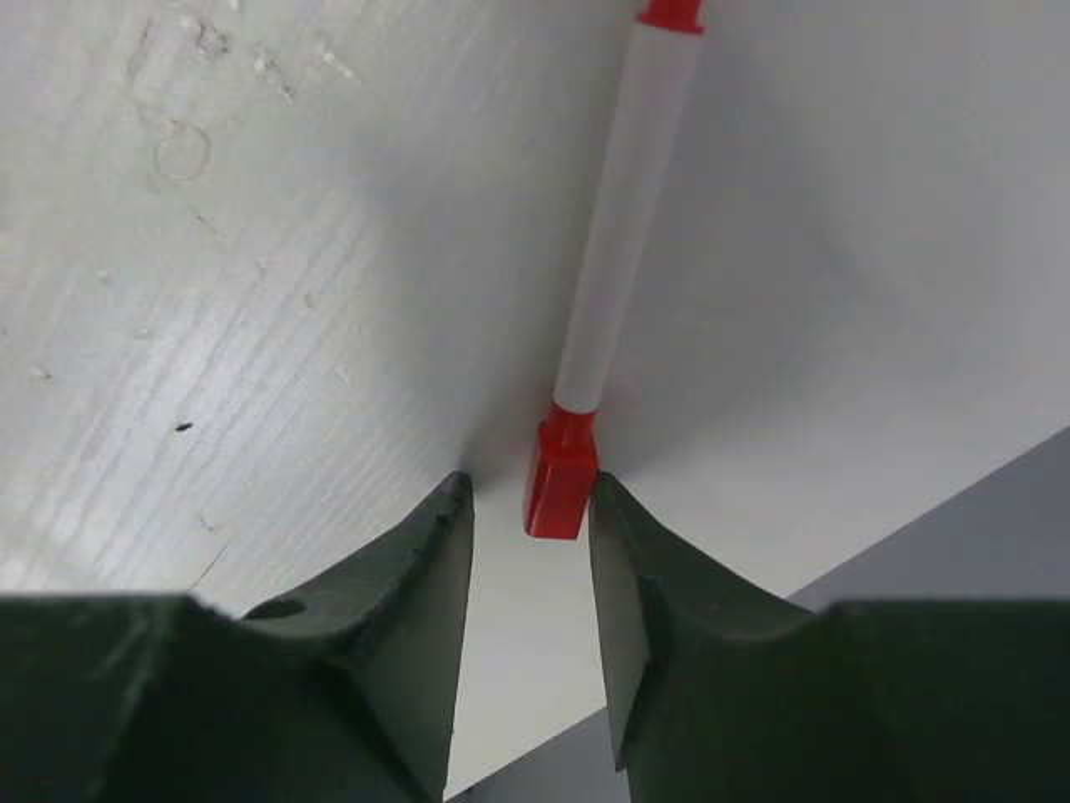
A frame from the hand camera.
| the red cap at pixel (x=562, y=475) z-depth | 14 cm. |
